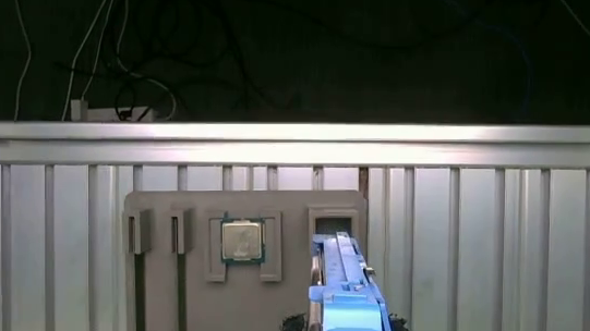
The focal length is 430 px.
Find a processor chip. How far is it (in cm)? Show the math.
Position in the image: (241, 235)
Endpoints: (221, 240), (262, 240)
Apparent size = 262 − 221 = 41 px
Physical size ≈ 3.4 cm
Distance from the camera = focal length × physical size / apparent size = 430 × 3.4 / 41 = 35.7 cm
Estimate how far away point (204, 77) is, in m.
1.218
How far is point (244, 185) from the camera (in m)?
0.378
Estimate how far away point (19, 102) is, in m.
1.244
